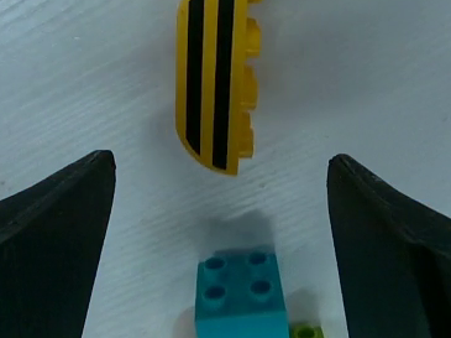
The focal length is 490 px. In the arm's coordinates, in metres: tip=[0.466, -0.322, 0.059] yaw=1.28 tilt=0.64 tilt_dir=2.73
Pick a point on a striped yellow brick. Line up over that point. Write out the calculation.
Striped yellow brick: pixel (213, 63)
Where the gripper would land: (216, 163)
Offset right in the image ≈ -0.001 m
Offset up in the image ≈ 0.031 m
Image right, in the arm's axes = (cos(yaw), sin(yaw)) = (cos(1.28), sin(1.28)) = (0.287, 0.958)
Image up, in the arm's axes = (-sin(yaw), cos(yaw)) = (-0.958, 0.287)
Move = offset right × image right + offset up × image up = -0.001 × (0.287, 0.958) + 0.031 × (-0.958, 0.287) = (-0.030, 0.008) m
New position = tip + move = (0.466, -0.322) + (-0.030, 0.008) = (0.436, -0.314) m
Length of the move = √((-0.030)² + 0.008²) = 0.031 m
Lined up already (within 0.02 m)? 0.031 ≥ 0.02, so no
